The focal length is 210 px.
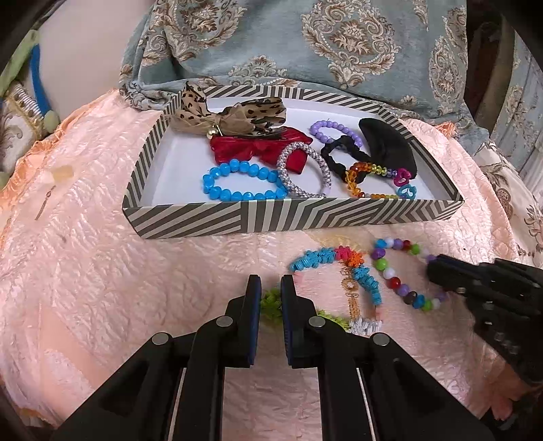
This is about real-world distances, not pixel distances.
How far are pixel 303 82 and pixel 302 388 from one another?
1.397 feet

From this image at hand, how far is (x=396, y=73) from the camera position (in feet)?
0.978

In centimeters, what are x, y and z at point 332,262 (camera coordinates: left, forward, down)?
(-4.4, 14.4, 2.5)

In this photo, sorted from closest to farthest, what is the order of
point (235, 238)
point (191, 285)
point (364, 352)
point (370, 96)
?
point (364, 352) < point (191, 285) < point (235, 238) < point (370, 96)

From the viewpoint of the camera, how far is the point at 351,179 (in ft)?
0.594

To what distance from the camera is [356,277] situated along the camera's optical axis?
0.442ft

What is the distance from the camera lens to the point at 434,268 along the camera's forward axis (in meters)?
0.129

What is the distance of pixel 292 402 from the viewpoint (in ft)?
0.277

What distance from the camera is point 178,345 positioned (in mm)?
68

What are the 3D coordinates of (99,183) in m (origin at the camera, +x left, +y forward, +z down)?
(0.165, 0.146, -0.042)

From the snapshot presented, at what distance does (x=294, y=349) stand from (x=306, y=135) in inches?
8.46

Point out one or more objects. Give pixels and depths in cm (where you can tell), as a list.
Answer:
- blue-grey patterned cushion (305, 44)
- round-bead multicolour bracelet (397, 282)
- spiky multicolour coil bracelet (363, 275)
- striped box (238, 217): 12.9 cm

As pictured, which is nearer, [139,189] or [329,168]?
[139,189]

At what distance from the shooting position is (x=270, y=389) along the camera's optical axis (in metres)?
0.089

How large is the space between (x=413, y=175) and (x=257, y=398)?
0.255 m

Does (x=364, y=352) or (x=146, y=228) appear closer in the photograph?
(x=364, y=352)

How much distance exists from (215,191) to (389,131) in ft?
0.746

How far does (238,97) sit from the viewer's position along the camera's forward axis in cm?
25.7
